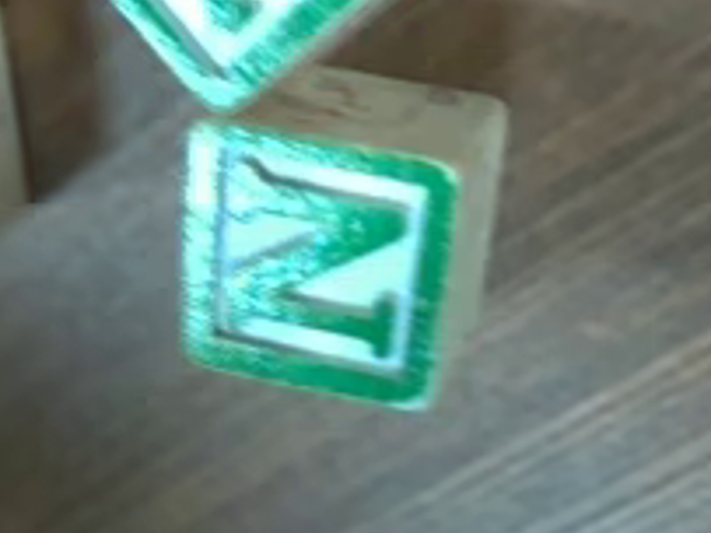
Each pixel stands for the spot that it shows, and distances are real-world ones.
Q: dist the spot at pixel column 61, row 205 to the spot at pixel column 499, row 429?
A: 0.069 m
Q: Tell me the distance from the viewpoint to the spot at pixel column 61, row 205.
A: 0.165 m
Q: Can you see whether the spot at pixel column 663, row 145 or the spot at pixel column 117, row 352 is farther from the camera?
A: The spot at pixel column 117, row 352
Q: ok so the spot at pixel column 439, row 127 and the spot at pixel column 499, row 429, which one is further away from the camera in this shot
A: The spot at pixel column 499, row 429
